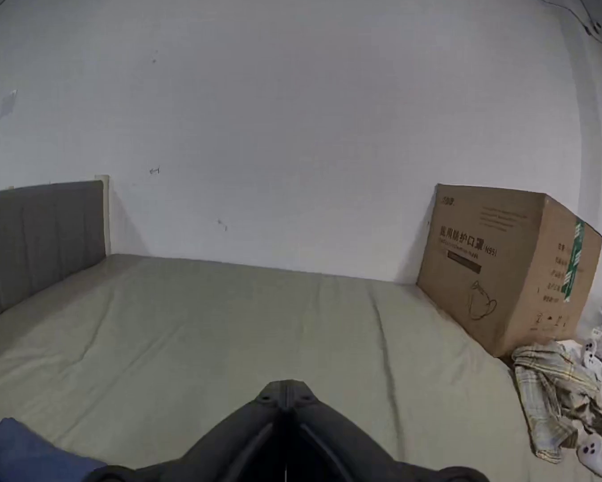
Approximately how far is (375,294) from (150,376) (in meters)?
0.80

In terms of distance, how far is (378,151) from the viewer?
1016 mm

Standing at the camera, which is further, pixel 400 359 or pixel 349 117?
pixel 349 117

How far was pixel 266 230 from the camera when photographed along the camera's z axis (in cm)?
105.3

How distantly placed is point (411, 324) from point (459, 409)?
35.4 centimetres

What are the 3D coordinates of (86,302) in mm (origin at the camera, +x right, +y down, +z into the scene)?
(-608, 151, 531)

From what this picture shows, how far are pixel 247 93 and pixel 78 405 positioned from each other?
111.9 centimetres

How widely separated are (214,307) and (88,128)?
44.36 inches

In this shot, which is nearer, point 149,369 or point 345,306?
point 149,369

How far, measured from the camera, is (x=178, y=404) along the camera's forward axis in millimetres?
307

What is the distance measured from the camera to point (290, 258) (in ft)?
3.55

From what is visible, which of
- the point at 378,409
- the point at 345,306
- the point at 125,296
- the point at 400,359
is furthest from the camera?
the point at 345,306

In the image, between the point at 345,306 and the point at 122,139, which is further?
the point at 122,139

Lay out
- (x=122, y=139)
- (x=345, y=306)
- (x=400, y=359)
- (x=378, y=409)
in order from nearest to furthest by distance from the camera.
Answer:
(x=378, y=409)
(x=400, y=359)
(x=345, y=306)
(x=122, y=139)

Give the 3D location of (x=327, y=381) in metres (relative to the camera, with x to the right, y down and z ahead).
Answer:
(0.053, 0.261, 0.421)

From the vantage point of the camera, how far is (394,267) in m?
1.12

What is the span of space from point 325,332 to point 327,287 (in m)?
0.32

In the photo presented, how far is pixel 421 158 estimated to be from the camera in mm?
1029

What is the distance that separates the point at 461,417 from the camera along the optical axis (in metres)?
0.34

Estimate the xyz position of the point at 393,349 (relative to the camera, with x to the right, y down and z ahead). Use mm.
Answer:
(231, 259, 556)

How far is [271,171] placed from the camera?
100.6 cm

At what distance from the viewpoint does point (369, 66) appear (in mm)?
934

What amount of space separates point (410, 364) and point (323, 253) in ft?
2.13
